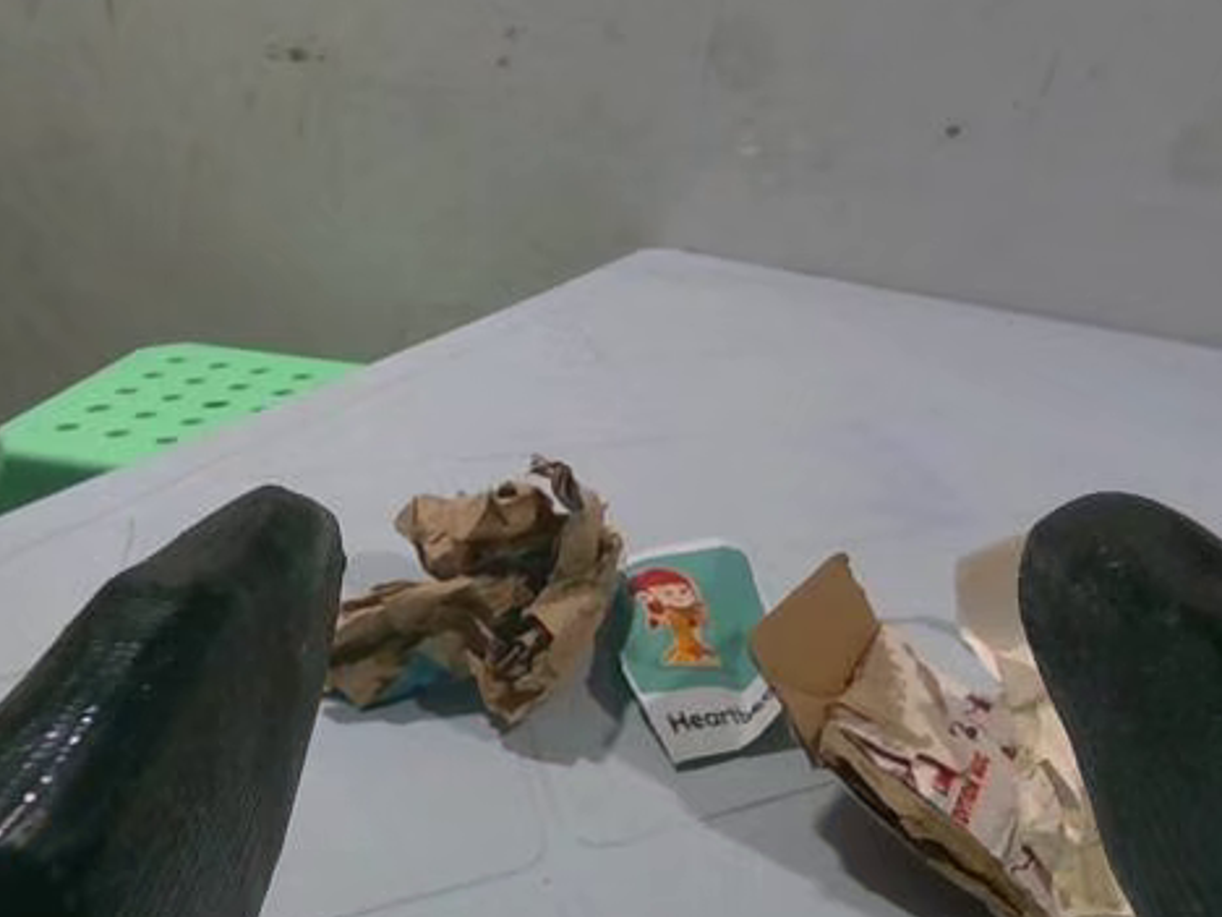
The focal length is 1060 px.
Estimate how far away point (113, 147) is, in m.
1.033
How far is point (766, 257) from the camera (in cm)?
86.9
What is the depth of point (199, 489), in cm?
40.2
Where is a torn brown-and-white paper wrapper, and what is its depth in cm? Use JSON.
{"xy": [518, 557], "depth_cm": 30.0}
